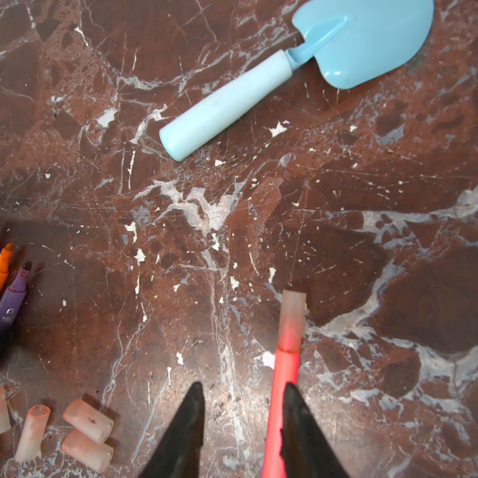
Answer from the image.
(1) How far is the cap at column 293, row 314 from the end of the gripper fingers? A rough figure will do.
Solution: 9 cm
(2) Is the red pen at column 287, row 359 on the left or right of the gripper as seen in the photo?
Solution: right
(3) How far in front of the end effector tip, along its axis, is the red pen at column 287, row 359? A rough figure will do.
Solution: 6 cm
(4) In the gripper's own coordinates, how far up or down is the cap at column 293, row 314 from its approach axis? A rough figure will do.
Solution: 3 cm down
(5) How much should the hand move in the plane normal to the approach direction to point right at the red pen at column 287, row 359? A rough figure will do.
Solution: 3 cm right, then 5 cm down
